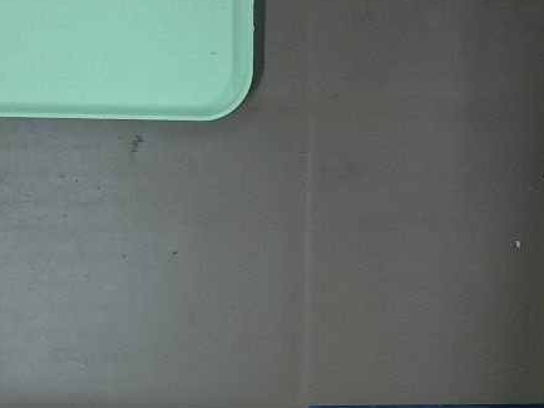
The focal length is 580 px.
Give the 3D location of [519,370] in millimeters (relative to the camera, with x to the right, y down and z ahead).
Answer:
(196, 132, 452)

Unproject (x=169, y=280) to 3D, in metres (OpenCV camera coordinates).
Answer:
(-0.076, 0.057, 0.432)

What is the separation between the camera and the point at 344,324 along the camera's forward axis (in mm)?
442

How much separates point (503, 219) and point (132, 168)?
0.272 m

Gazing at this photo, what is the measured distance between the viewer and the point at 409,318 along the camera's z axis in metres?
0.441

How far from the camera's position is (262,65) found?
1.324 ft

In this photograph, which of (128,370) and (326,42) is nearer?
(326,42)

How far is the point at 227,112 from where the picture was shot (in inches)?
15.85

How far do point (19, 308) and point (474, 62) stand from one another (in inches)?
14.72

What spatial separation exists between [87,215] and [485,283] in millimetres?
300

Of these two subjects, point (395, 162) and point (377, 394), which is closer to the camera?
point (395, 162)

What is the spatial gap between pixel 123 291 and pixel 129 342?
0.041m

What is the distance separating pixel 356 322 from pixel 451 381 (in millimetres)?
93

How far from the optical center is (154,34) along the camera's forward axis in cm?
39.7

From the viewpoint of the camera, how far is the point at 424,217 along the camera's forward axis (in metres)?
0.426

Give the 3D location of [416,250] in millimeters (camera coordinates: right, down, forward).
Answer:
(108, 35, 431)

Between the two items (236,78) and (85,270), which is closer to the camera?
(236,78)

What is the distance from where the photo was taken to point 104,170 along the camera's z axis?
1.363ft

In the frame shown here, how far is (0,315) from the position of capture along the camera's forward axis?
1.430 ft

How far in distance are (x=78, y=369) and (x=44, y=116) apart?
7.56 inches

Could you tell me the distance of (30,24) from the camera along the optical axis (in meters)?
0.394
